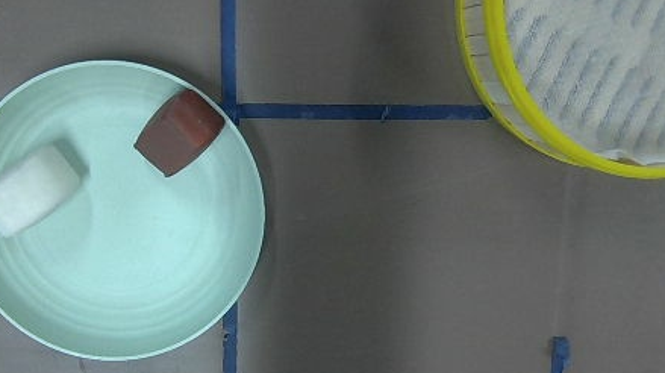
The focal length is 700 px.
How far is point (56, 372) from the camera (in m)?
0.50
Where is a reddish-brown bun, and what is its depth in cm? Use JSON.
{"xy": [181, 132], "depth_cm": 41.8}
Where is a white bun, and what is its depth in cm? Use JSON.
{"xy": [28, 190], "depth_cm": 43.6}
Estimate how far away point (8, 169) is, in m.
0.46
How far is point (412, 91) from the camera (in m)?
0.48
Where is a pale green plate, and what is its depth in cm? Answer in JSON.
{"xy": [112, 326], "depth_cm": 48.3}
